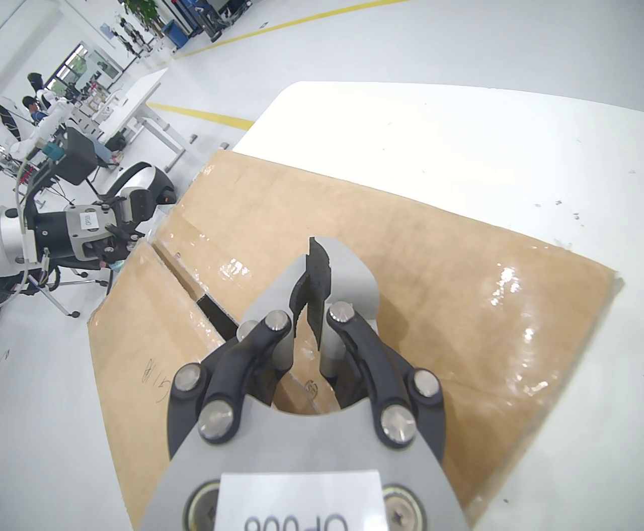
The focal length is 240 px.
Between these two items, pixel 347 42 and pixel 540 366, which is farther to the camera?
pixel 347 42

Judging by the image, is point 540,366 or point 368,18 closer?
point 540,366

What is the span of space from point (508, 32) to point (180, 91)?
393.5 cm

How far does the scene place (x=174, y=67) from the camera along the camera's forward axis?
4229mm

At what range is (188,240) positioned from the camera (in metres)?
0.21

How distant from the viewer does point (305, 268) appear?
11.4 centimetres

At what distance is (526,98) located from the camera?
0.917 feet

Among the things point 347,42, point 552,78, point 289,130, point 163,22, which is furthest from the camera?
point 163,22

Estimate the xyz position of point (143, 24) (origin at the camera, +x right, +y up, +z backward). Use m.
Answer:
(-3.219, 4.452, -4.213)

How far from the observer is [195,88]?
3122mm

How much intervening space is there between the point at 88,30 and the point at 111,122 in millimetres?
5414

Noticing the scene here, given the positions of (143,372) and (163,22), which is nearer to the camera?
(143,372)

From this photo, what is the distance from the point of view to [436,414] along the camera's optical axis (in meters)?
0.06

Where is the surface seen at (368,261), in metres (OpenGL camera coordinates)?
(0.027, -0.003, -0.116)

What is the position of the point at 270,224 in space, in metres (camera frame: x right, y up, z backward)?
(-0.028, 0.021, -0.162)

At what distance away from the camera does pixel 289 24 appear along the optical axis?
256.9 cm

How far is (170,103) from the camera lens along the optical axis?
3.37 m

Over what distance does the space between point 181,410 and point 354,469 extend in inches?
1.81

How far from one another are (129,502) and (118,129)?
1.96m

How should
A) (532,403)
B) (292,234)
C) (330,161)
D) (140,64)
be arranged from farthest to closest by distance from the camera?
(140,64), (330,161), (292,234), (532,403)

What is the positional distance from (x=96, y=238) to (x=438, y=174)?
1.411ft

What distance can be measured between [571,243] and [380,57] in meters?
1.88

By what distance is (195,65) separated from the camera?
3648 mm
